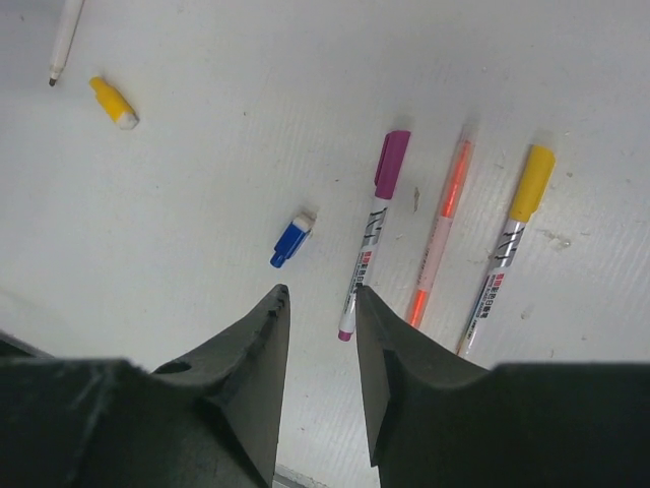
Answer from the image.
> Distance of the point at 549,17 from the lens? Answer in cm.
Somewhere near 20.9 cm.
> In this picture, how far from the camera is the point at 454,391? Answer in cm.
Approximately 4.3 cm.
> Between the point at 276,347 and the point at 386,131, what's closest to the camera?
Looks like the point at 276,347.
> Estimate depth: the point at 542,326. Answer in cm.
24.0 cm, roughly.
> How far into the scene is the point at 356,157, counting from the camera? Answer in cm.
24.9 cm from the camera.
> Estimate how far from the lens the point at 503,190 is. Answer in cm.
Its depth is about 23.1 cm.
